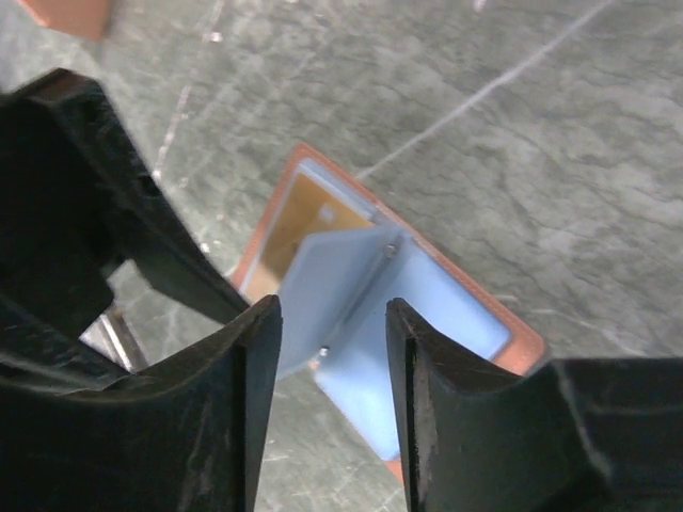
I'm trying to figure out if the point at column 426, row 364 or the light blue leaf near column 332, row 283 is closer to the camera. Which? point at column 426, row 364
Give me the depth of the point at column 80, row 315. [millimetres] 176
Find the depth of the point at column 189, row 202. [millimetres] 307
Camera distance of the point at column 631, row 137 (millimetres)? 147
What is the Euclidean distance between the light blue leaf near column 332, row 283 and the point at column 83, row 290 (millimetres)? 106
